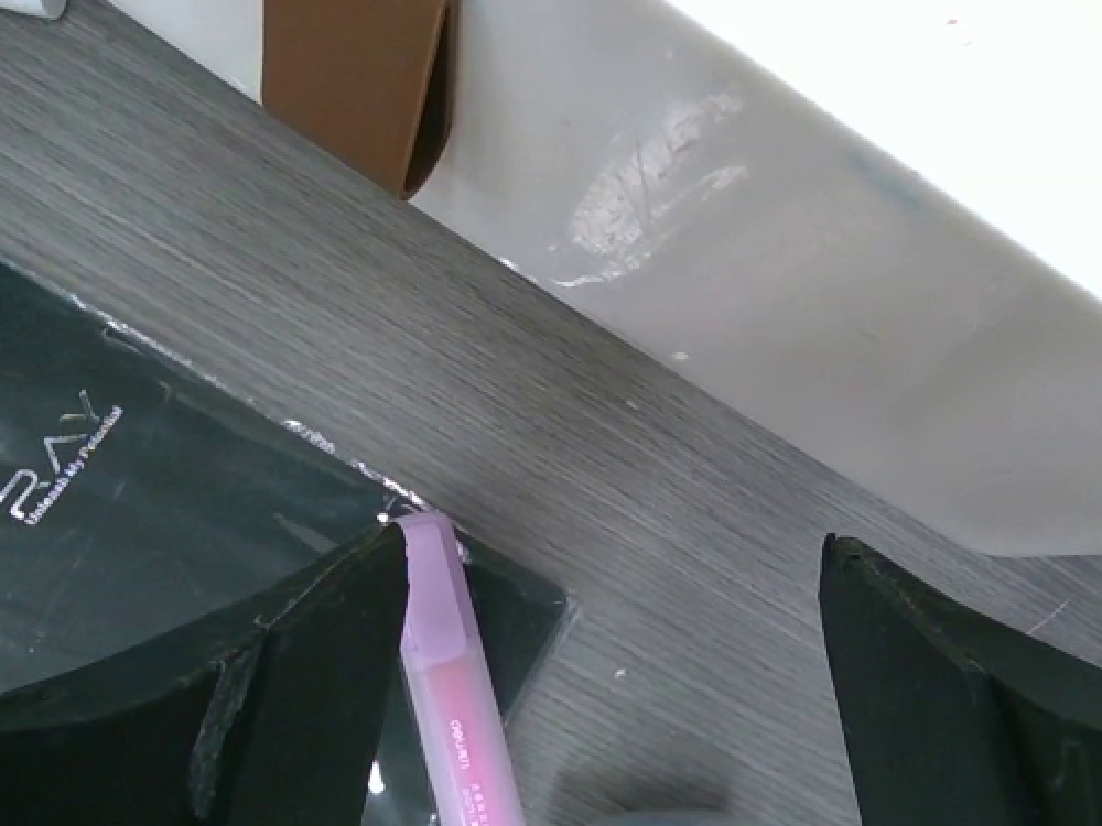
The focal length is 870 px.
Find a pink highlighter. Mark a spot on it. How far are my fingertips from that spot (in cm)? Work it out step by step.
Where the fingertips would meet: pixel (610, 555), depth: about 14.9 cm
Pink highlighter: pixel (459, 738), depth: about 25.1 cm
Forward = object depth - fingertip depth = 25.1 - 14.9 = 10.2 cm
Right of the fingertips: about -4.6 cm
Down from the fingertips: about 6.6 cm
Total distance = sqrt(forward^2 + right^2 + down^2) = sqrt(10.2^2 + (-4.6)^2 + 6.6^2) = 13.0 cm
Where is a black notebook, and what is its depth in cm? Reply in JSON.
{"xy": [95, 518], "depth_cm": 25.1}
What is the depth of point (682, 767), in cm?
28.5
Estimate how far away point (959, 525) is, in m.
0.149
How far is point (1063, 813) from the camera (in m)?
0.067
